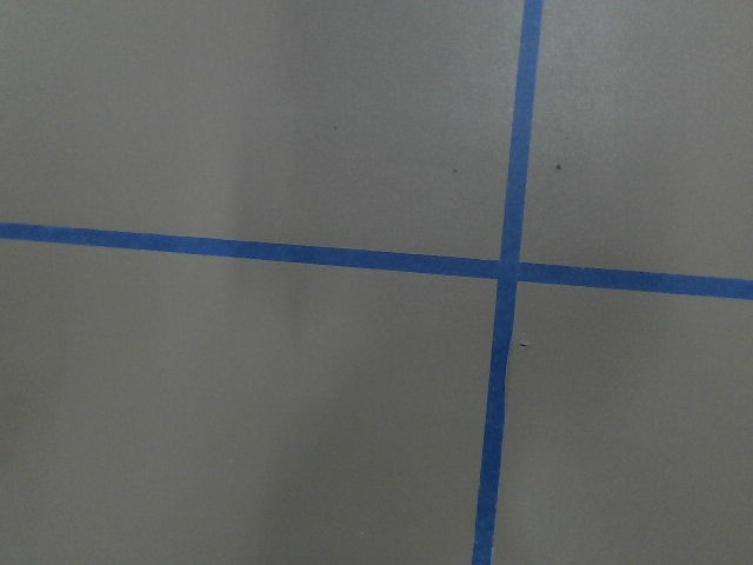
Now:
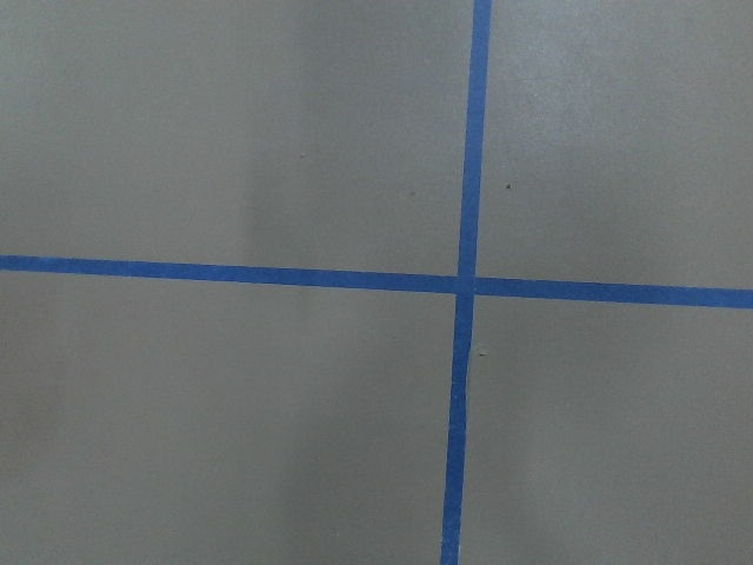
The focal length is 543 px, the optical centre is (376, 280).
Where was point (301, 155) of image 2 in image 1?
[334, 126]
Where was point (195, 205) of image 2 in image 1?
[217, 175]
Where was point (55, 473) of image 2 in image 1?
[52, 460]
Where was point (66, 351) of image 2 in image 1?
[68, 328]
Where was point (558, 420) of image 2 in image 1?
[602, 417]
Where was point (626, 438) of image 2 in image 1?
[674, 438]
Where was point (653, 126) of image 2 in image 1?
[713, 109]
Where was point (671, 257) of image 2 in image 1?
[727, 248]
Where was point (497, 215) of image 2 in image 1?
[544, 198]
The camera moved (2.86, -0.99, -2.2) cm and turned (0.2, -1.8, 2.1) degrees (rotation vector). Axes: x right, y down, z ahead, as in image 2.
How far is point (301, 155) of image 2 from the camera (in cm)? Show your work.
Same point in image 1: (334, 126)
Lens distortion: small
Corrected for the turn = (334, 126) rotated by (-0.2, 1.8, -2.1) degrees = (346, 130)
Parallax in x = 346 - 301 = 45 px
Pixels from centre = 346 - 376 = -30 px
Depth = (focal length * move right - pixels from centre * move ahead) / parallax = (543 * 2.86 - (-30) * (-2.2)) / 45 = (1552.98 - 66) / 45 = 1486.98 / 45 = 33.0 cm
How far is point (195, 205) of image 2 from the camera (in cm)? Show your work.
Same point in image 1: (217, 175)
Lens distortion: small
Corrected for the turn = (217, 175) rotated by (-0.2, 1.8, -2.1) degrees = (232, 183)
Parallax in x = 232 - 195 = 37 px
Pixels from centre = 232 - 376 = -144 px
Depth = (focal length * move right - pixels from centre * move ahead) / parallax = (543 * 2.86 - (-144) * (-2.2)) / 37 = (1552.98 - 316.8) / 37 = 1236.18 / 37 = 33.4 cm
